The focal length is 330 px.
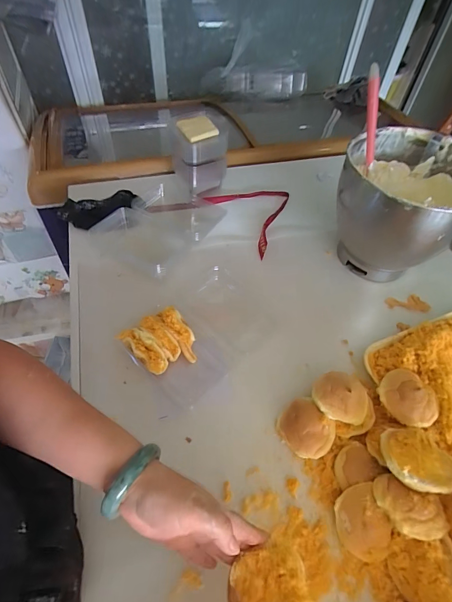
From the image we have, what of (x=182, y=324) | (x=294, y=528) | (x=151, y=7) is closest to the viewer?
(x=294, y=528)

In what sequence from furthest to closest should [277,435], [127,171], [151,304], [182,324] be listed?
[127,171] > [151,304] > [182,324] > [277,435]

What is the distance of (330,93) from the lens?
1344 millimetres

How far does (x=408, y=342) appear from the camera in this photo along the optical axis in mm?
548

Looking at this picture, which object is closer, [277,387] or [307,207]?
[277,387]

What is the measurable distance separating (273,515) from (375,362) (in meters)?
0.278

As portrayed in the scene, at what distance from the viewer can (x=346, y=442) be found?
46.6 centimetres

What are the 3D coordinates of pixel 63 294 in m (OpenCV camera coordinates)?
(-0.720, -0.030, 1.458)

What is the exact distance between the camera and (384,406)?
493 mm

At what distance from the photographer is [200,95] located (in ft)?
4.385

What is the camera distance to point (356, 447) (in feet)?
1.502

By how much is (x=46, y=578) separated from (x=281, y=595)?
0.676ft

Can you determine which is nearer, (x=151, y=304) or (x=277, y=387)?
(x=277, y=387)

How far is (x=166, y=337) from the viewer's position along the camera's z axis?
0.516 meters

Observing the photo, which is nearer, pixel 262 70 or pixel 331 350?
pixel 331 350

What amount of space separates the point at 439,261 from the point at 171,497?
63.0 cm

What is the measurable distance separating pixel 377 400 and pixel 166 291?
40.0 cm

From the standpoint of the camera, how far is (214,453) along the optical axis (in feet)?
1.503

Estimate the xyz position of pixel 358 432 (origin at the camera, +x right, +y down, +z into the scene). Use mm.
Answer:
(187, 186, 464)

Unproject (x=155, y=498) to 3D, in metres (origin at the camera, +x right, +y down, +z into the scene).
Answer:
(-0.060, 0.166, 0.277)

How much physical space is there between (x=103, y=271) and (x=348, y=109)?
1.270 meters

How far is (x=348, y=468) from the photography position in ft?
1.444

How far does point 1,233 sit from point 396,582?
52.80 inches
